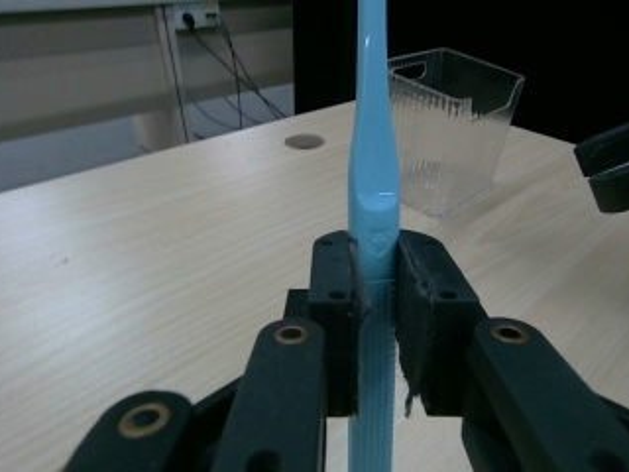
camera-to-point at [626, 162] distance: 11 inches.
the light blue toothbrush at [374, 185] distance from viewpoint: 3 inches.
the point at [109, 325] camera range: 11 inches.
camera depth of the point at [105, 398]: 9 inches.
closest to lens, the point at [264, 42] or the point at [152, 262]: The point at [152, 262].
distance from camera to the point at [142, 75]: 60 inches.
